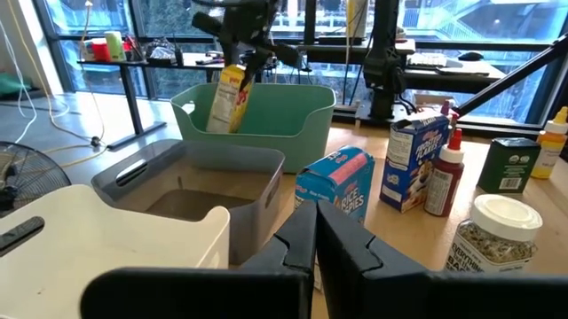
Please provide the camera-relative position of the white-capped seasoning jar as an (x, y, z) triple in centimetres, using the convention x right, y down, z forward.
(15.8, 6.5, 21.6)

